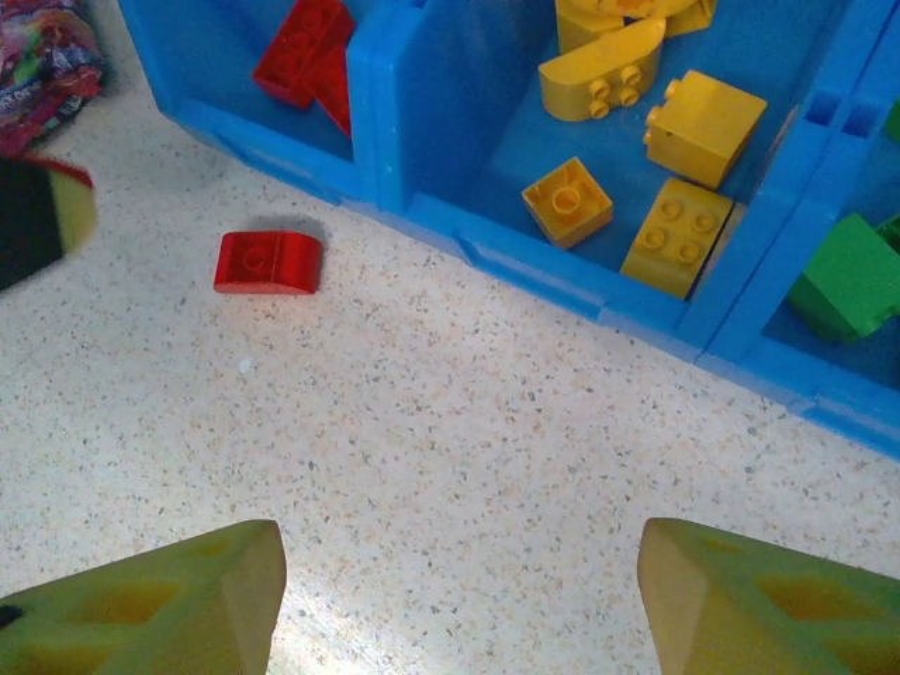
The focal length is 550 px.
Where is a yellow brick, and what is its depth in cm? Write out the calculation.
Position in the image: (567, 203)
Edge pixels: (549, 175), (589, 234)
Span in pixels = √((589 - 549)² + (234 - 175)²) = 71 px
Actual span ≈ 3.5 cm
Distance = focal length · actual span / span in pixels = 550 · 3.5 / 71 = 27.1 cm
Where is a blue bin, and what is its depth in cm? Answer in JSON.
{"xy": [454, 132], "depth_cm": 26.4}
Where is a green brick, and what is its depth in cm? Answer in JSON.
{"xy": [845, 294], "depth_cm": 21.6}
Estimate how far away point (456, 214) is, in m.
0.243
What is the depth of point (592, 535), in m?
0.255
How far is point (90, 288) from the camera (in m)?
0.360
